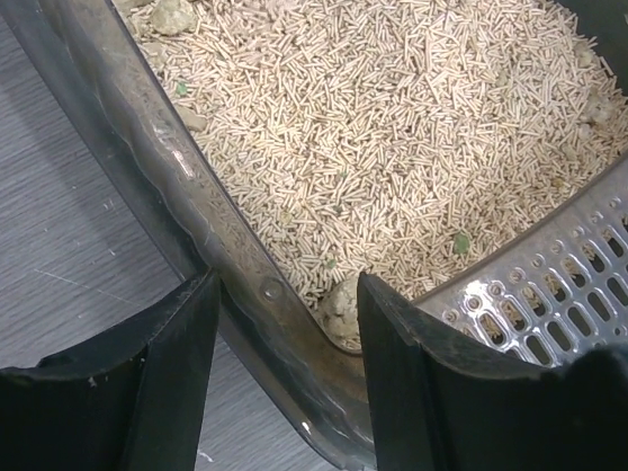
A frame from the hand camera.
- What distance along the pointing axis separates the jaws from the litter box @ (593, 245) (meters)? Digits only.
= 0.019
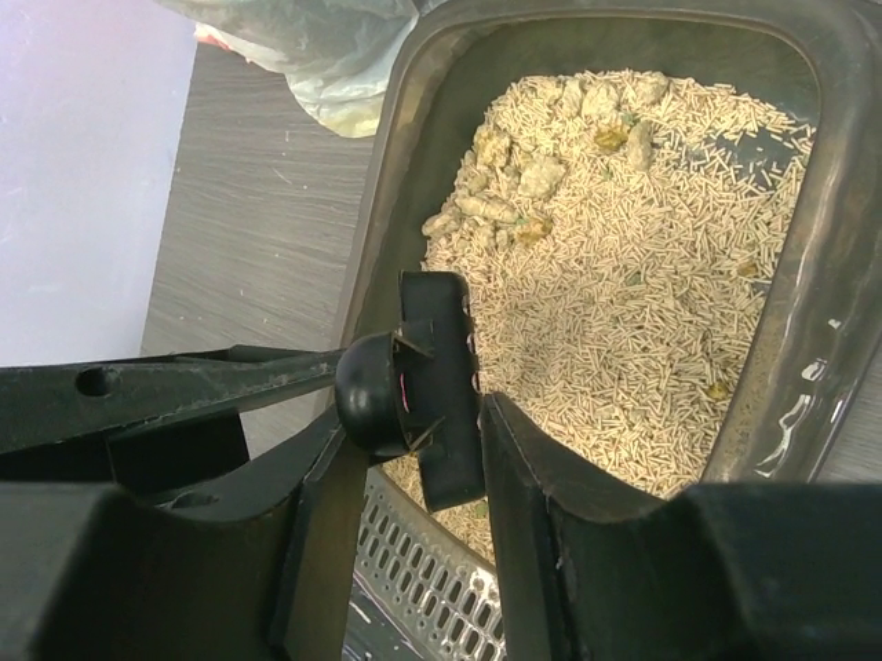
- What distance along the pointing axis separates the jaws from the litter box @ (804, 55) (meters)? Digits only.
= 0.093
